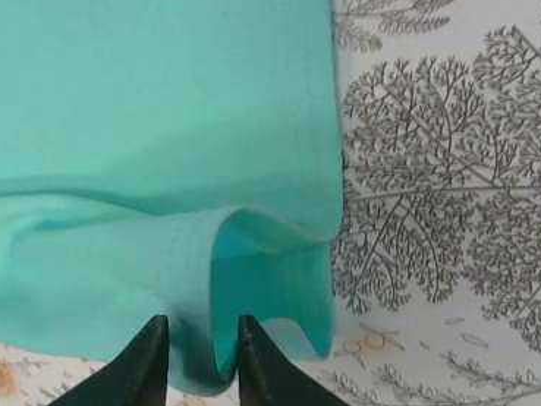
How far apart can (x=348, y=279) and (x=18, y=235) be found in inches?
5.39

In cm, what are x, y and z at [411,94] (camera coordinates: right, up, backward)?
(4.0, 3.1, -17.5)

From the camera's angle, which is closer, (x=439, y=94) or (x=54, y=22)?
(x=439, y=94)

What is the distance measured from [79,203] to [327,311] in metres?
0.10

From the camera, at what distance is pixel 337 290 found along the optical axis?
206 millimetres

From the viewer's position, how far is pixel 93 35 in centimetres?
19.7

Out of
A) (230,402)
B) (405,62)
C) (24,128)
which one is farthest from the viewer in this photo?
(230,402)

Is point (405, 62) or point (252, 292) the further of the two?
point (252, 292)

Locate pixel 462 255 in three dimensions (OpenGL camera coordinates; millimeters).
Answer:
(60, -17, -188)

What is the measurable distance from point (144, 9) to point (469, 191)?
117mm

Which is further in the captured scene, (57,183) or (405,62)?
(57,183)

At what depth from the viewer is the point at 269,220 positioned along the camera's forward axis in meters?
0.20

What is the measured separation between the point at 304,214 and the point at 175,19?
0.248ft

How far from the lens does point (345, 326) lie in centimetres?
21.0

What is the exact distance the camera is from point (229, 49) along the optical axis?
0.606 feet

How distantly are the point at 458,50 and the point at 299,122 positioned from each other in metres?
0.05

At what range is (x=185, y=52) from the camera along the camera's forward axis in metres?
0.19

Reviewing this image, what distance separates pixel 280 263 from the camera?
0.681ft

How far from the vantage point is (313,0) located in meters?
0.17

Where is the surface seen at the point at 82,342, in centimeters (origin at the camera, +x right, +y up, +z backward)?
(-7.7, -5.7, -22.7)

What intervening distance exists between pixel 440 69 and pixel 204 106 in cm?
7.4

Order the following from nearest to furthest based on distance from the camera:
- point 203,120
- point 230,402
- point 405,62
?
point 405,62
point 203,120
point 230,402

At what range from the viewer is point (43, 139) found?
0.22 meters
